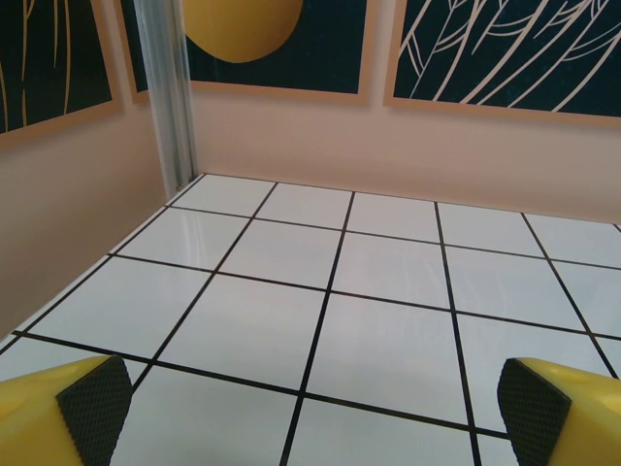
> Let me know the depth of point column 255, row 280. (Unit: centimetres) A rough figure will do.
~33 centimetres
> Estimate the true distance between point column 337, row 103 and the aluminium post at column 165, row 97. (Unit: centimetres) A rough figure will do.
~21 centimetres
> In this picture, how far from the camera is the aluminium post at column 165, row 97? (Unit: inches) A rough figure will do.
~19 inches
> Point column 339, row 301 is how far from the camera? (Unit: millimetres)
~306 millimetres
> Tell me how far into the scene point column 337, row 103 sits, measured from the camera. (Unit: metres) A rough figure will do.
~0.46 metres
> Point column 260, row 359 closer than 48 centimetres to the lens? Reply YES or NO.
YES
